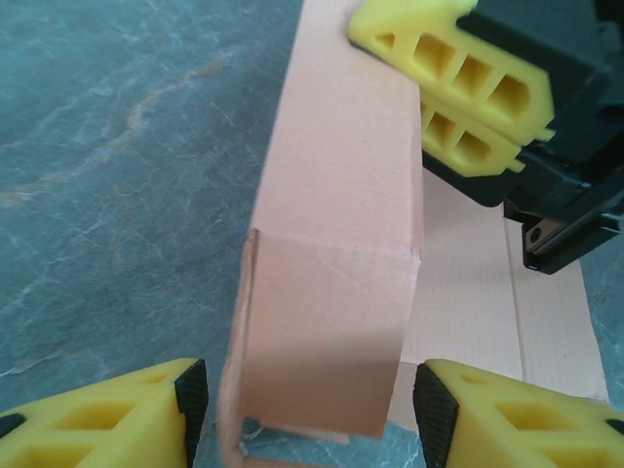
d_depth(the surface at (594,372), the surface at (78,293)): 1 in
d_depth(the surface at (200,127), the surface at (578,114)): 5 in
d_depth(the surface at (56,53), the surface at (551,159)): 5 in
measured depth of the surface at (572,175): 4 in
